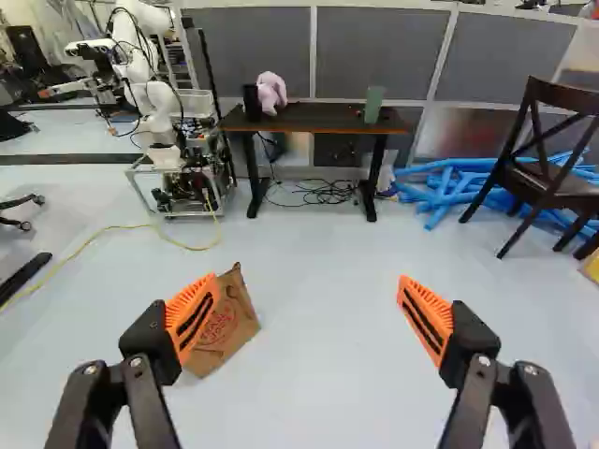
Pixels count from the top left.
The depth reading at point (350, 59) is 1.46 metres.
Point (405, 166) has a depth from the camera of 1.93 metres.
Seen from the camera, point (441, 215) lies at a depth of 1.55 metres.
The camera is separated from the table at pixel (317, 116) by 1.34 metres.
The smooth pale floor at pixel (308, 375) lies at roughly 0.88 metres from the camera.
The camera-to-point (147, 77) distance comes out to 1.02 metres.
